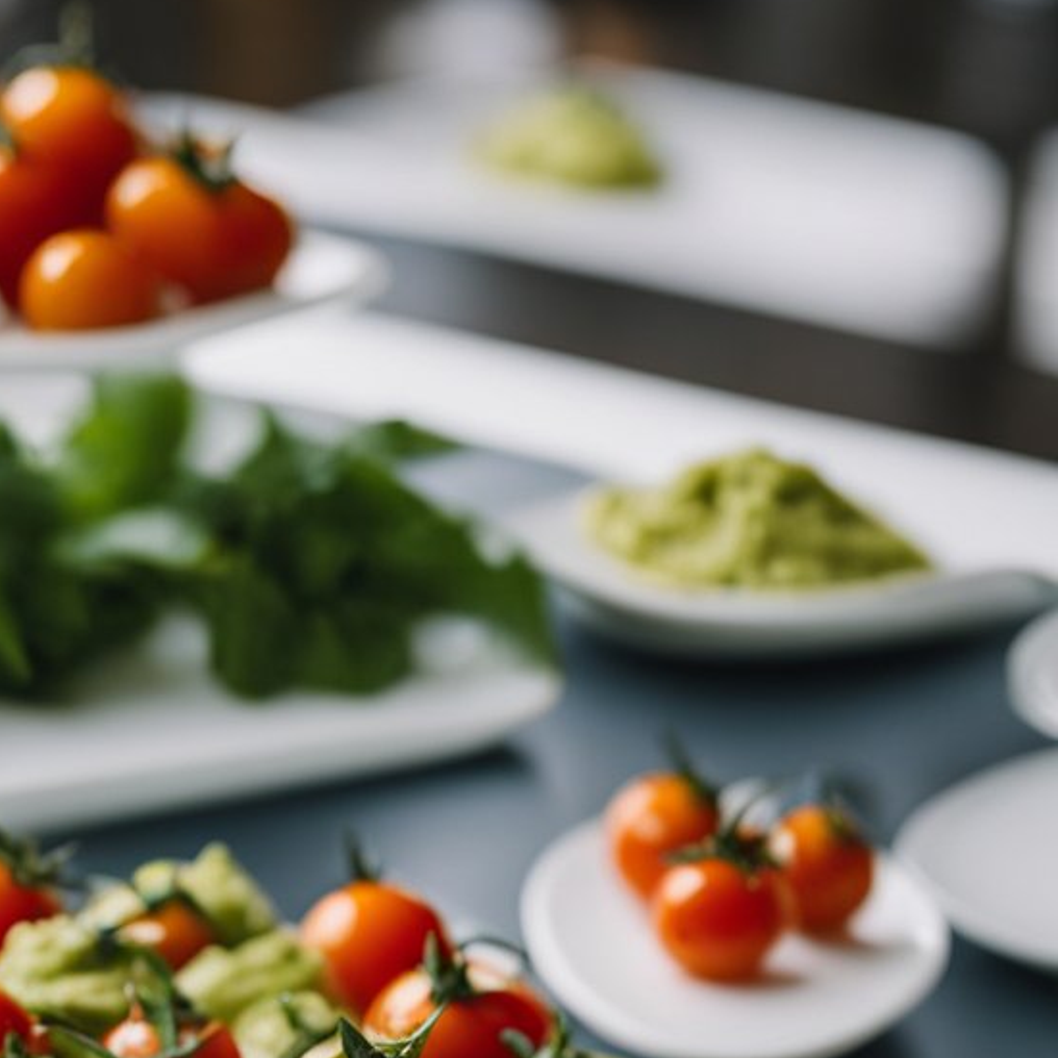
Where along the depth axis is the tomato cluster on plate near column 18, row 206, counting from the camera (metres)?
about 0.917 metres
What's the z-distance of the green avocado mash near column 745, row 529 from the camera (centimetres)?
about 98.0 centimetres
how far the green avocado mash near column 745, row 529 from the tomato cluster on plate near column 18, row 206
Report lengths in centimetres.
about 18.2 centimetres
